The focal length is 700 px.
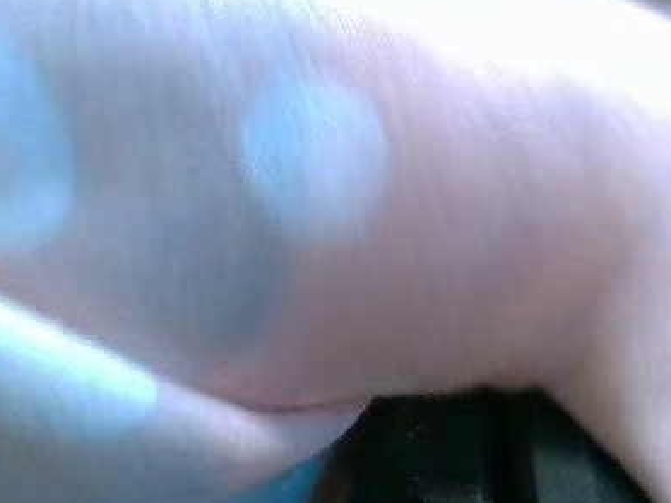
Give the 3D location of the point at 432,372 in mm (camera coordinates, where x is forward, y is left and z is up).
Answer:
(68, -9, -12)

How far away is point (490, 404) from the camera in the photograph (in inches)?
2.76

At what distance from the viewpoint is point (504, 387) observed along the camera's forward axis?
0.07m

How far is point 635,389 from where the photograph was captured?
0.07 metres

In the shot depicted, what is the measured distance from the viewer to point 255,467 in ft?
0.25

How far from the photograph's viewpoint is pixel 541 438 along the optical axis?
0.07 metres

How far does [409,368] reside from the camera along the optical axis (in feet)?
0.23

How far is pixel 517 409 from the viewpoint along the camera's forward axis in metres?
0.07

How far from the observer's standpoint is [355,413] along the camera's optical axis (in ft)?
0.23

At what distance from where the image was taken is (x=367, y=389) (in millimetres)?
71
